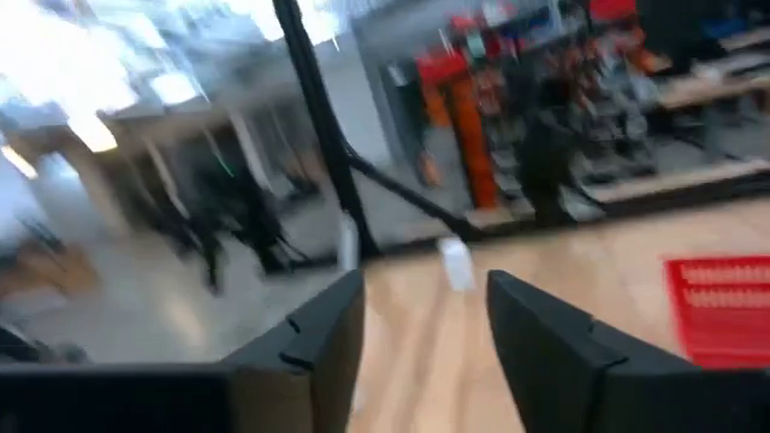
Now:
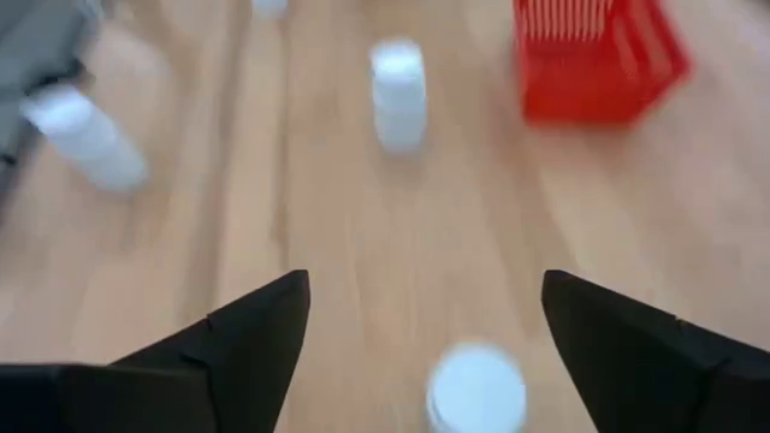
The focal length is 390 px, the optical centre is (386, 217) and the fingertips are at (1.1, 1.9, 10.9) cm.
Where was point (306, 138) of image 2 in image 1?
[479, 393]
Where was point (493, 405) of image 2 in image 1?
out of view
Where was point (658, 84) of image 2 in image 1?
out of view
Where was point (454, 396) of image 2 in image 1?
out of view
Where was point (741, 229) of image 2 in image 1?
out of view
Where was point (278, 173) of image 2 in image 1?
[454, 418]
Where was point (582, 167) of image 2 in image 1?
out of view
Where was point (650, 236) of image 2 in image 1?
out of view
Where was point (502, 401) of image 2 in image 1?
out of view
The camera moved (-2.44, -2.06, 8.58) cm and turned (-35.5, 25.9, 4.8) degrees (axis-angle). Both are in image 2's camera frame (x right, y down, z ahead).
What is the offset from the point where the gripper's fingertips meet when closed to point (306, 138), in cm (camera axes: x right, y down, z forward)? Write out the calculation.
Same point in image 1: (479, 393)
Lens distortion: small
Corrected for the turn = (479, 393) rotated by (35.5, -25.9, -4.8) degrees = (297, 135)
Disparity in x = 297 - 306 = -9 px, too small to triangulate
Depth ≈ 32.4 cm
Right of the camera = (x - centre x) * depth / focal length = (306 - 386) * 32.4 / 390 = -6.6 cm
Down from the camera = (y - centre y) * depth / focal length = (138 - 217) * 32.4 / 390 = -6.6 cm
Offset = (right, down, depth) - fingertips = (-6.6, -6.6, 32.4) - (1.1, 1.9, 10.9) = (-7.7, -8.5, 21.5) cm
Between the fingers? no
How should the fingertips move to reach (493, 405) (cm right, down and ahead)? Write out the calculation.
Same point in image 1: out of view, so can't triangulate
Depth ≈ 16.7 cm
Right of the camera = (x - centre x) * depth / focal length = (493 - 386) * 16.7 / 390 = 4.6 cm
Down from the camera = (y - centre y) * depth / focal length = (405 - 217) * 16.7 / 390 = 8.1 cm
Offset = (right, down, depth) - fingertips = (4.6, 8.1, 16.7) - (1.1, 1.9, 10.9) = (3.5, 6.2, 5.8) cm
Between the fingers? no
